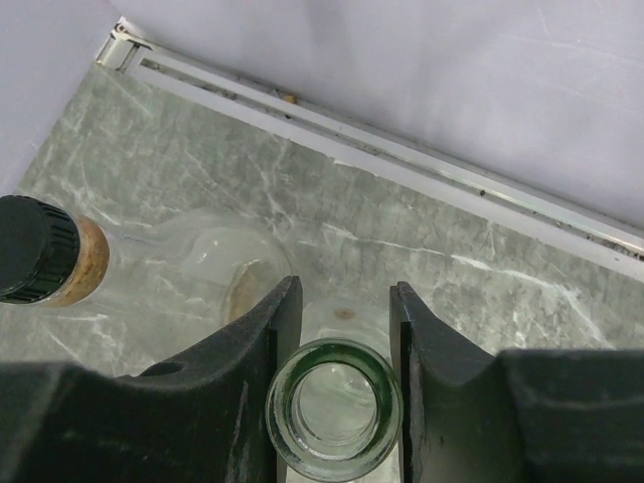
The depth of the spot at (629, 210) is 0.341 m.
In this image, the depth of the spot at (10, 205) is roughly 0.123 m.
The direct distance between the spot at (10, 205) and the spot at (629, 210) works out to 0.404 m.
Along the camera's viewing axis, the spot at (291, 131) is 0.402 m out.
